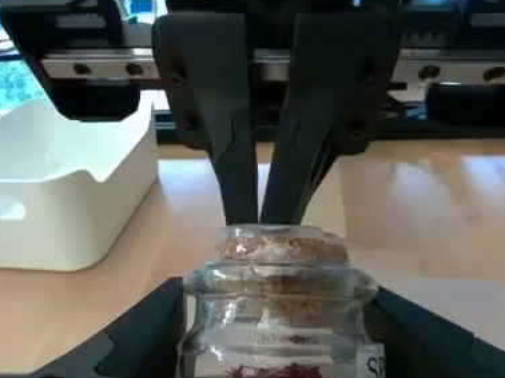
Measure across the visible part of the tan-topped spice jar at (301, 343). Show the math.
Actual size ≈ 3.6 cm
Endpoints: (179, 343), (377, 343)
Size in pixels = 377 − 179 = 198 px
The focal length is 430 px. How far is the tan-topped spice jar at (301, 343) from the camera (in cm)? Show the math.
Depth = focal length × actual size ÷ size in pixels = 430 × 3.6 ÷ 198 = 7.8 cm
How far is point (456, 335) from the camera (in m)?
0.074
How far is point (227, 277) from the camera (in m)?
0.079
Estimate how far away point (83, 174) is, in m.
0.290
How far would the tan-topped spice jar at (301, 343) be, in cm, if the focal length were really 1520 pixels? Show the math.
Depth = focal length × actual size ÷ size in pixels = 1520 × 3.6 ÷ 198 = 27.6 cm
